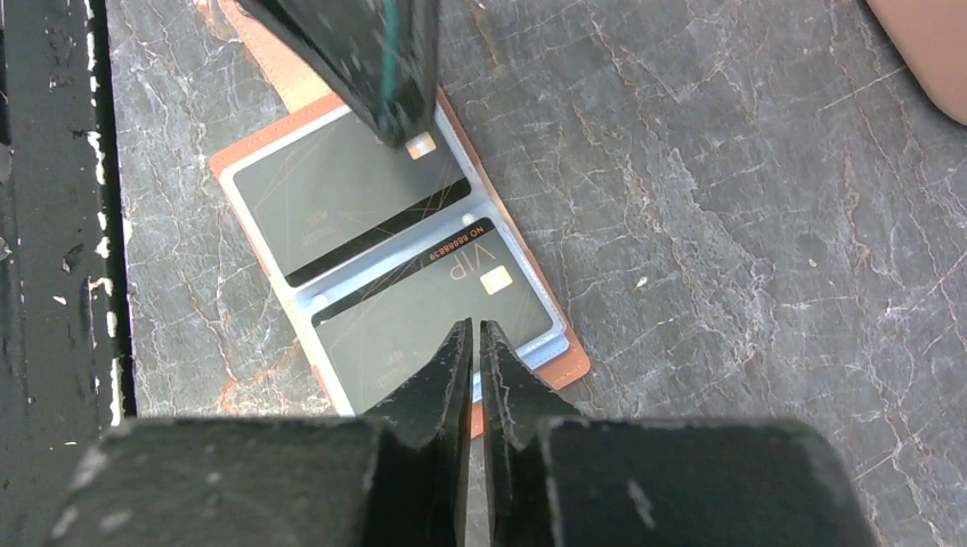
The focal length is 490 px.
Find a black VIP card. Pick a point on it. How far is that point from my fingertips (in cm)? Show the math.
Where the fingertips would meet: pixel (475, 330), depth ≈ 15.0 cm
Black VIP card: pixel (384, 325), depth ≈ 19.8 cm
Ahead = object depth - fingertip depth = 19.8 - 15.0 = 4.8 cm
Right of the fingertips ≈ -3.7 cm
Down from the fingertips ≈ 0.3 cm
Straight-line distance = √(ahead² + right² + down²) = √(4.8² + (-3.7)² + 0.3²) = 6.1 cm
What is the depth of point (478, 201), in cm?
20.5
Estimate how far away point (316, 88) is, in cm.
21.7
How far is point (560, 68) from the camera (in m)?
0.218
